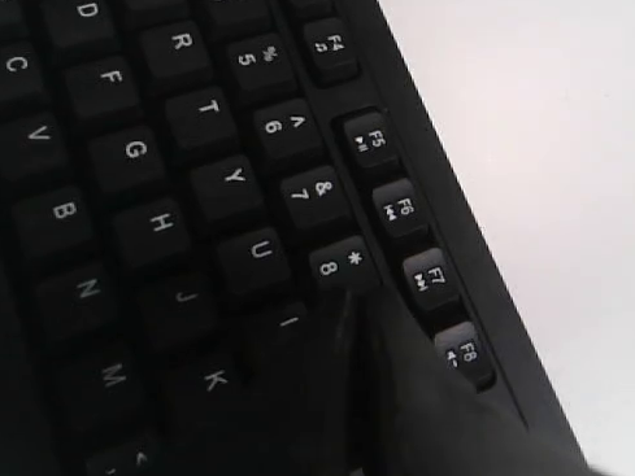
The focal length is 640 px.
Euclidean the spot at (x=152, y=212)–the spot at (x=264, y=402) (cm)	8.3
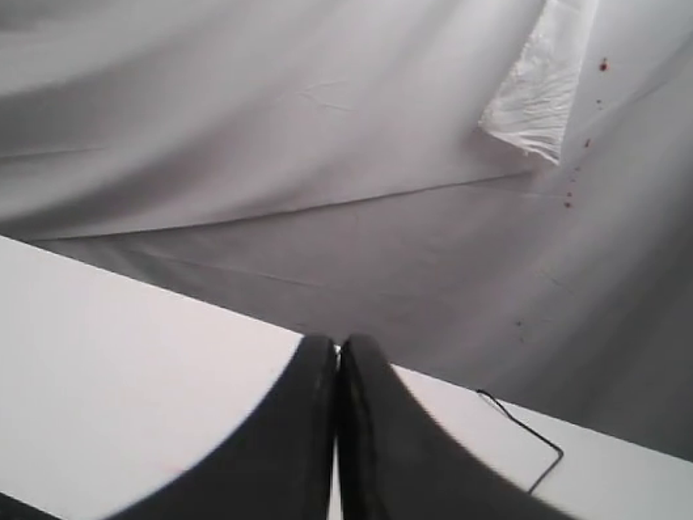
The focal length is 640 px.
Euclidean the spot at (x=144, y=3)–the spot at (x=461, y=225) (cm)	70.5
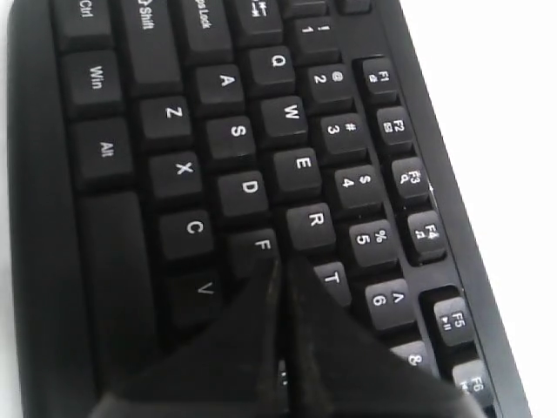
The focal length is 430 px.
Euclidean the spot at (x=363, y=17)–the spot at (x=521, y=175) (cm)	9.1
